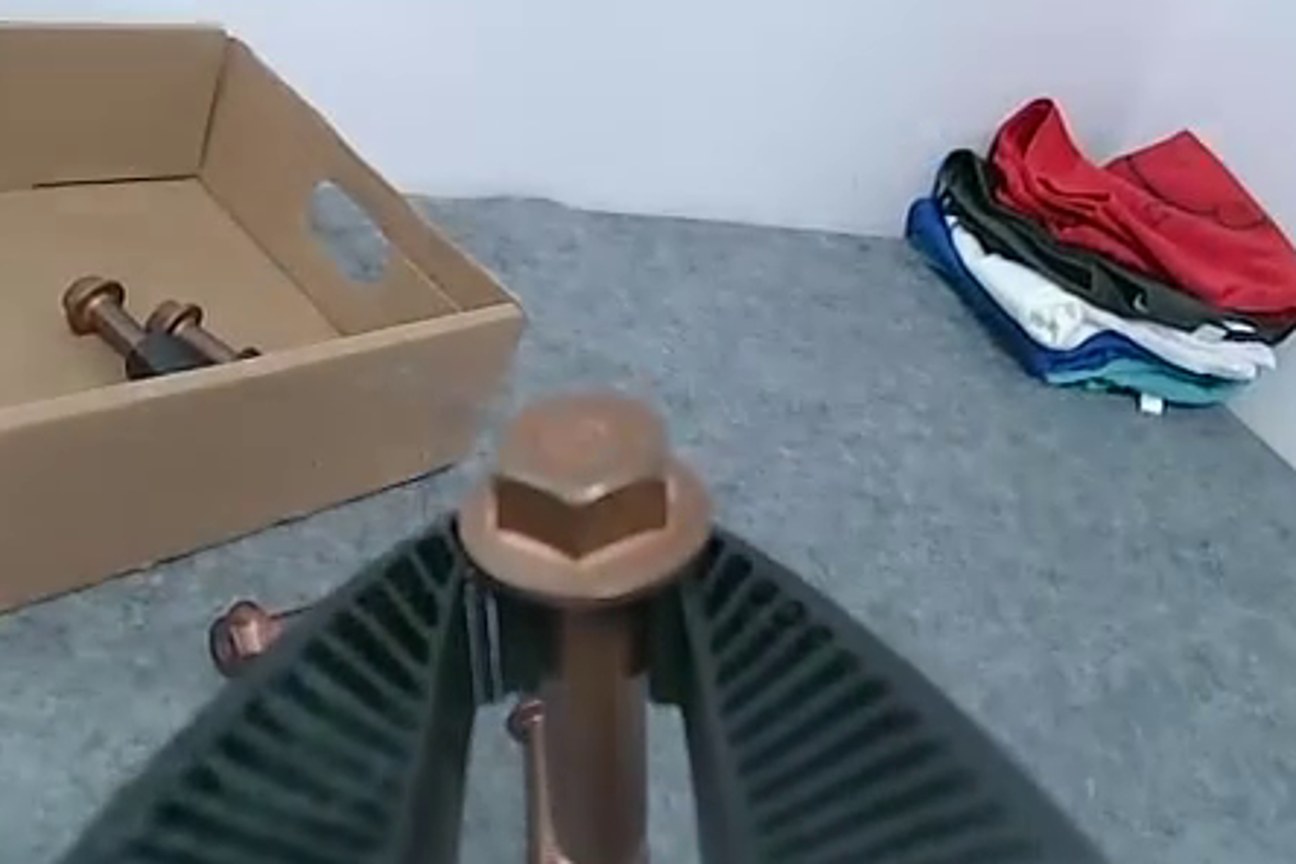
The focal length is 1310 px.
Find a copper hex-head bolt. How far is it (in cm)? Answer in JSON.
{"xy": [94, 299], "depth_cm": 42.6}
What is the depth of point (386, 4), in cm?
55.4
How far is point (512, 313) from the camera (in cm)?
41.7
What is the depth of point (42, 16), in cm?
48.9
